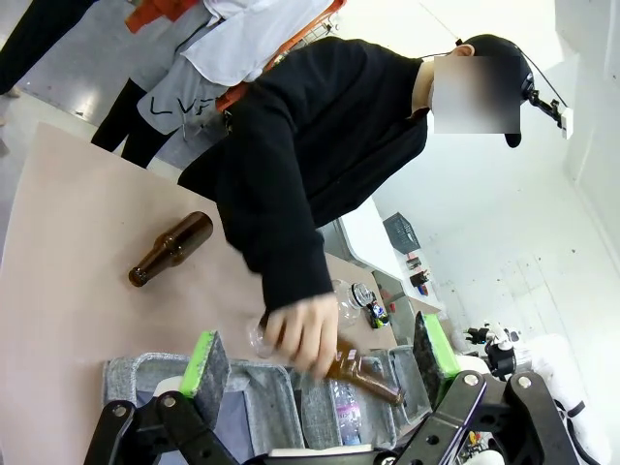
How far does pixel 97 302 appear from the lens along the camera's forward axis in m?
0.39

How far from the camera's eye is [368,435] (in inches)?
28.55

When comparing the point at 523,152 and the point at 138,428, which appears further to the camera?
the point at 523,152

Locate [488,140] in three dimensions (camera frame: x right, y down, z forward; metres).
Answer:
(1.383, -0.755, 2.416)

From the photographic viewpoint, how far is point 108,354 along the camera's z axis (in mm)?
369

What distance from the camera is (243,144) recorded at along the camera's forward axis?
0.47 meters

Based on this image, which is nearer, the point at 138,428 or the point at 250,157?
the point at 138,428

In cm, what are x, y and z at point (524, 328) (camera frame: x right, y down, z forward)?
(206.7, 87.8, 287.7)

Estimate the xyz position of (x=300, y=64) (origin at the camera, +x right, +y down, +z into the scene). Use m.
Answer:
(-0.016, -0.285, 0.528)

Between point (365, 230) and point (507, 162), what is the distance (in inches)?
76.50

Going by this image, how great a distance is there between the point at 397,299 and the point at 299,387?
1468 millimetres

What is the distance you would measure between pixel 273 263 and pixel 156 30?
3.654ft

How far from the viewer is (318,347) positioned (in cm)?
38.0

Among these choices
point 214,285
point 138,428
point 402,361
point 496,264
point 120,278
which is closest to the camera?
point 138,428

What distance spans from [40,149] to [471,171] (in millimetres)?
2997

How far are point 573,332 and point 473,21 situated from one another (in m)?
2.83

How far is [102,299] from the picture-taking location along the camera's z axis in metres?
0.40

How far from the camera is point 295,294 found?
0.39 m

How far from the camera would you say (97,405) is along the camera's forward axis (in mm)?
321

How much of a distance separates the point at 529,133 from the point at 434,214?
1271 mm

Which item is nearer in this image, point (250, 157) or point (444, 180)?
point (250, 157)

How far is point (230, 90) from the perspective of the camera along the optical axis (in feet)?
3.80

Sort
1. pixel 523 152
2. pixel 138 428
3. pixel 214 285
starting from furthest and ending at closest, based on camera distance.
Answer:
pixel 523 152 > pixel 214 285 > pixel 138 428
